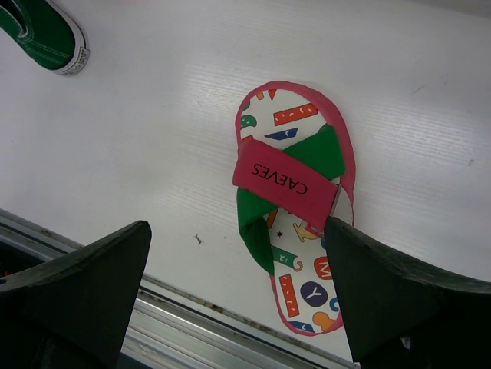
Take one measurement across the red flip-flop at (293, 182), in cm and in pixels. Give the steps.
Physical span ~ 23.8 cm
Endpoints: (288, 327), (297, 84)
Span in the image = sqrt((297 - 288)**2 + (327 - 84)**2) = 243 px
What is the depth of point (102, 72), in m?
0.37
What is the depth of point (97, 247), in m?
0.10
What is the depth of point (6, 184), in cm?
44.4
